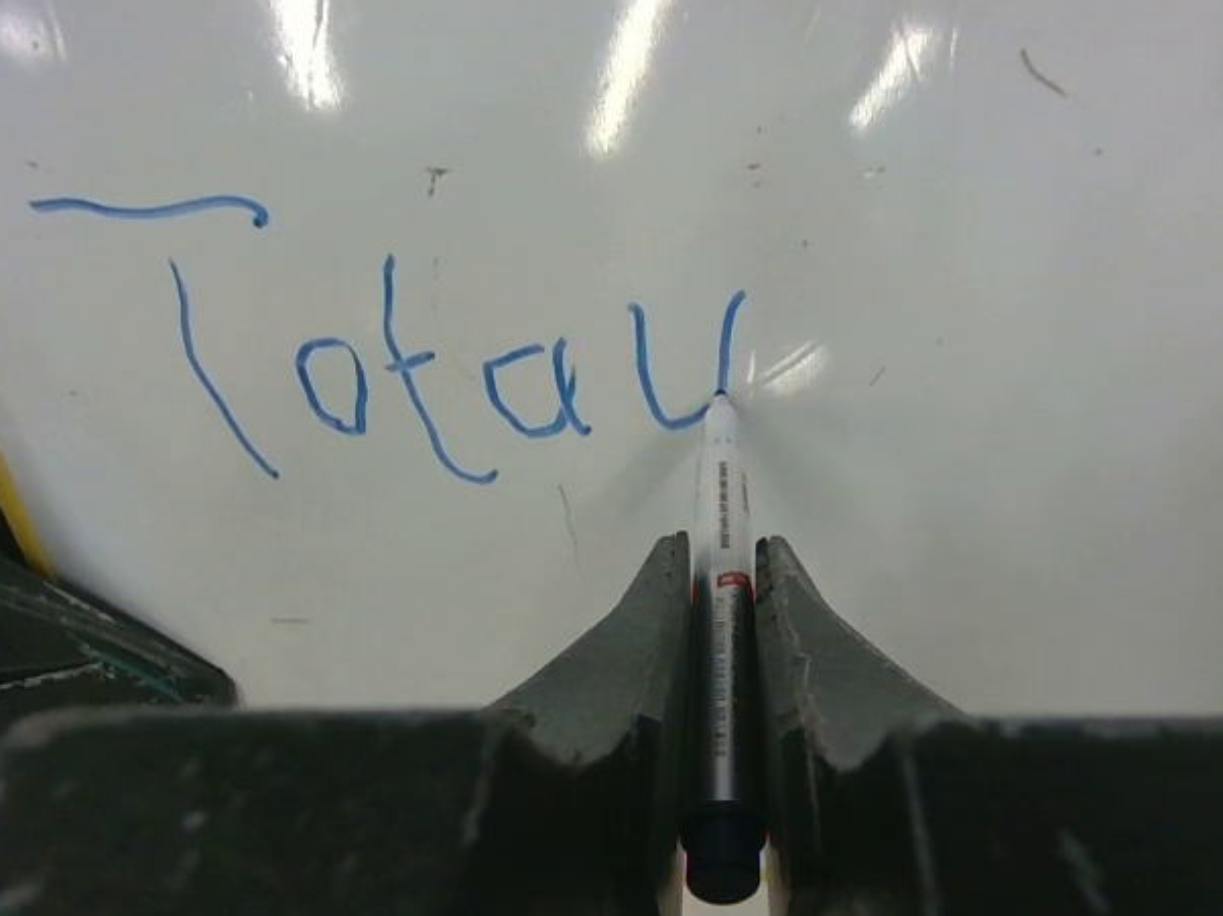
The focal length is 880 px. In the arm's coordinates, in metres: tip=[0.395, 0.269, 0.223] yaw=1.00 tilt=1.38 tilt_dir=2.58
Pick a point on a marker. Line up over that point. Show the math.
Marker: at (724, 801)
Where the gripper would land: (725, 552)
Error right in the picture ≈ 0.003 m
Error up in the picture ≈ -0.046 m
Picture right, in the arm's axes = (cos(yaw), sin(yaw)) = (cos(1.00), sin(1.00)) = (0.540, 0.841)
Picture up, in the arm's axes = (-sin(yaw), cos(yaw)) = (-0.841, 0.540)
Move = error right × picture right + error up × picture up = 0.003 × (0.540, 0.841) + (-0.046) × (-0.841, 0.540) = (0.040, -0.022) m
New position = tip + move = (0.395, 0.269) + (0.040, -0.022) = (0.435, 0.247) m
Length of the move = √(0.040² + (-0.022)²) = 0.046 m
Lined up before the move (within 0.02 m)? 0.046 ≥ 0.02, so no
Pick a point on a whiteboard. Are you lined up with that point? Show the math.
Whiteboard: at (364, 232)
Where the gripper would land: (725, 552)
Error right in the picture ≈ -0.085 m
Error up in the picture ≈ 0.087 m
Picture right, in the arm's axes = (cos(yaw), sin(yaw)) = (cos(1.00), sin(1.00)) = (0.540, 0.841)
Picture up, in the arm's axes = (-sin(yaw), cos(yaw)) = (-0.841, 0.540)
Move = error right × picture right + error up × picture up = -0.085 × (0.540, 0.841) + 0.087 × (-0.841, 0.540) = (-0.119, -0.025) m
New position = tip + move = (0.395, 0.269) + (-0.119, -0.025) = (0.276, 0.244) m
Length of the move = √((-0.119)² + (-0.025)²) = 0.122 m
Lined up (within 0.02 m)? 0.122 ≥ 0.02, so no
